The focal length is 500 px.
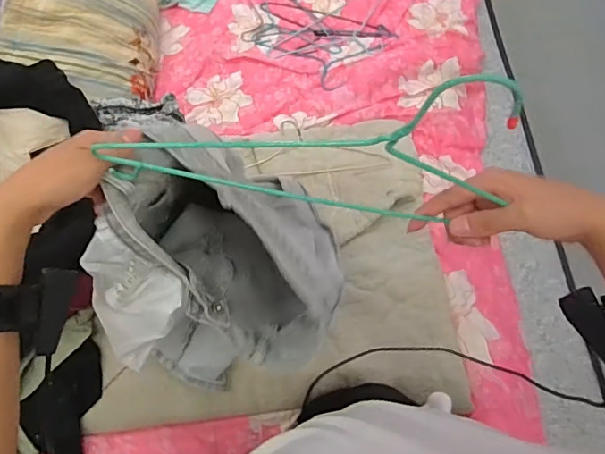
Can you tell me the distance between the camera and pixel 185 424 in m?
1.027

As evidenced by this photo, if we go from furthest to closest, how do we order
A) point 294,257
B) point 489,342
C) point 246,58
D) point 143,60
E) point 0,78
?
point 246,58, point 143,60, point 489,342, point 0,78, point 294,257

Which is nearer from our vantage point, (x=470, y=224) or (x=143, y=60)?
(x=470, y=224)

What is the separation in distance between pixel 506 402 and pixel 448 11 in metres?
1.136

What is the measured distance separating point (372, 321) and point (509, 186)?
0.695 m

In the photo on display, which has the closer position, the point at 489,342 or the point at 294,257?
the point at 294,257

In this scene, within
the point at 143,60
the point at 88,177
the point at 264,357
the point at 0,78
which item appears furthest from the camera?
the point at 143,60

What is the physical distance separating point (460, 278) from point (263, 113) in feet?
2.122

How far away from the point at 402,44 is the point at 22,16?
3.457ft

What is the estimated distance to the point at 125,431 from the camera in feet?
3.376

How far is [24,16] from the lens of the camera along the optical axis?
1103 mm

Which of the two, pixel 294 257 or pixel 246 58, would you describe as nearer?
pixel 294 257

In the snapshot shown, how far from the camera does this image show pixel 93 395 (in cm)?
102.4

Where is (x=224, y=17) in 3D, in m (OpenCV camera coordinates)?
(-0.249, -0.671, 1.522)

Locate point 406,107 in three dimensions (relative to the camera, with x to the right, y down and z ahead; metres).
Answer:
(0.279, -0.335, 1.410)

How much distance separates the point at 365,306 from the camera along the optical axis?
44.48 inches

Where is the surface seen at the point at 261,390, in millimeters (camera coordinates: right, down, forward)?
(-89, 322, 1050)

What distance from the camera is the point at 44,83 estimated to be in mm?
1029

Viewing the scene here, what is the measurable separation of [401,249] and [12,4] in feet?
3.601

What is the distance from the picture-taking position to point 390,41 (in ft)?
4.936

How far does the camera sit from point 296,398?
3.600 feet

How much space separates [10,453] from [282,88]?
1165 millimetres

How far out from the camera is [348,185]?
124.1 centimetres
